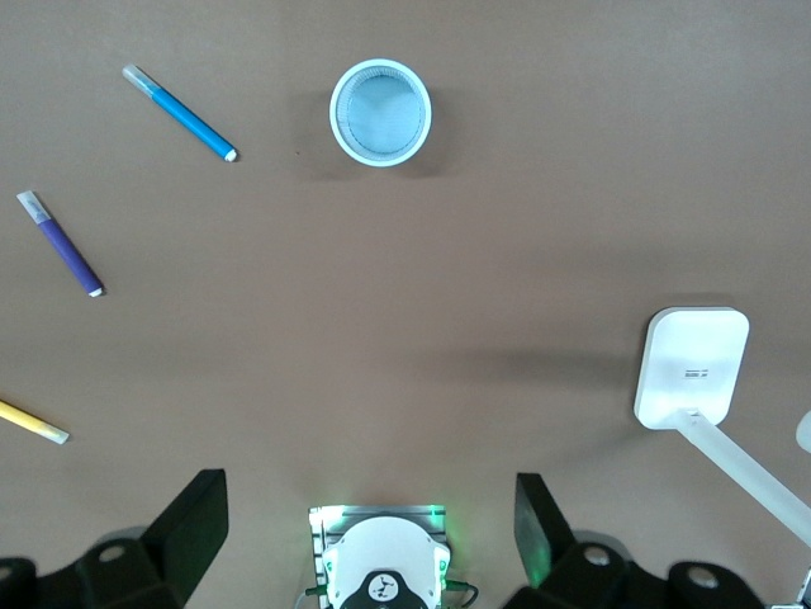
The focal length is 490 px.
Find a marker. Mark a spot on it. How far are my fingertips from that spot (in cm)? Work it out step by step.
Where the fingertips would meet: pixel (376, 485), depth ≈ 16.4 cm
Marker: pixel (133, 75), depth ≈ 50.3 cm
Forward = object depth − fingertip depth = 50.3 − 16.4 = 33.9 cm
Right of the fingertips ≈ -27.4 cm
Down from the fingertips ≈ -29.9 cm
Distance = √(forward² + right² + down²) = √(33.9² + (-27.4)² + (-29.9)²) = 52.9 cm
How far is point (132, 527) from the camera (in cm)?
71.5
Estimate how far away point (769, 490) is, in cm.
47.8
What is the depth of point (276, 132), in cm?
52.9
